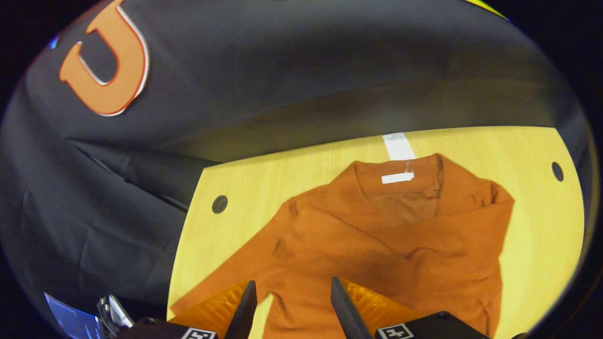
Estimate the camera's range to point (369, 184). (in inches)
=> Close to 13.9 inches.
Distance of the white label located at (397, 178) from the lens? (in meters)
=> 0.342 meters, roughly.
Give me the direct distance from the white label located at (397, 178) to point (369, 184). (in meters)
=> Close to 0.055 meters.
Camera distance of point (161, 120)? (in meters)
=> 0.309 meters from the camera.
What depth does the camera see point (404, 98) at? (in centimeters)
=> Its depth is about 28.0 centimeters.
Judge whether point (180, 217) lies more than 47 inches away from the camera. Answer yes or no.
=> No
